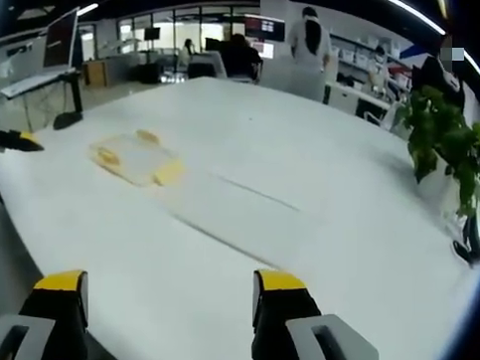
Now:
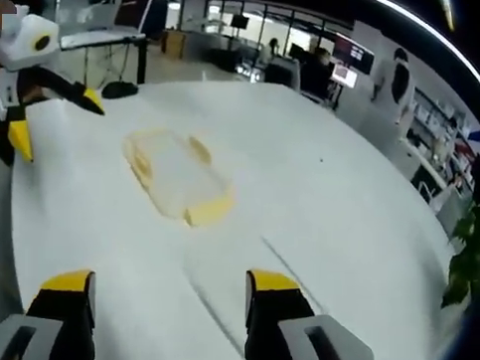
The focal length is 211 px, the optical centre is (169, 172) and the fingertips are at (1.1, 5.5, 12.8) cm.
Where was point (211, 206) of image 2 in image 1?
[171, 169]
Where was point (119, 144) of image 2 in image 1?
[84, 153]
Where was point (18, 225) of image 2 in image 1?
[26, 236]
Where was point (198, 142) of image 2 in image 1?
[144, 132]
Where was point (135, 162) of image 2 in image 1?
[102, 159]
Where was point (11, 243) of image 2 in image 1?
[29, 256]
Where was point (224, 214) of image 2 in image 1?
[182, 171]
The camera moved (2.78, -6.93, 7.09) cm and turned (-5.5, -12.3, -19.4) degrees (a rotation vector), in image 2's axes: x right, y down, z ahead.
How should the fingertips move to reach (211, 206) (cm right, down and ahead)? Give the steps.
Match in image 1: (171, 169)
Lens distortion: small
Corrected for the turn = (171, 169) rotated by (5.5, 12.3, 19.4) degrees = (221, 157)
Disparity in y = 157 − 206 = -49 px
Pixels from centre = 157 − 172 = -15 px
Depth = (focal length × move down − pixels from centre × move ahead) / disparity = (211 × (-6.93) − (-15) × 7.09) / (-49) = (-1462.23 − (-106.35)) / (-49) = -1355.88 / (-49) = 27.7 cm
Right of the camera ≈ 5.7 cm
Down from the camera ≈ 4.5 cm
Offset = (right, down, depth) − fingertips = (5.7, 4.5, 27.7) − (1.1, 5.5, 12.8) = (4.6, -1.0, 14.9) cm
Would the fingertips close on that exact spot? no
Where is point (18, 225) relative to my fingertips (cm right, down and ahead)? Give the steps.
Match in image 1: (26, 236)
Lens distortion: significant, but it mostly cancels in the depth
Corrected for the turn = (26, 236) rotated by (5.5, 12.3, 19.4) degrees = (77, 172)
Disparity in x = 77 − 18 = 59 px
Pixels from centre = 77 − 169 = -92 px
Depth = (focal length × move right − pixels from centre × move ahead) / disparity = (211 × 2.78 − (-92) × 7.09) / 59 = (586.58 − (-652.28)) / 59 = 1238.86 / 59 = 21.0 cm
Right of the camera ≈ -19.1 cm
Down from the camera ≈ 6.6 cm
Offset = (right, down, depth) − fingertips = (-19.1, 6.6, 21.0) − (1.1, 5.5, 12.8) = (-20.2, 1.1, 8.2) cm
Would the fingertips close on that exact spot? no
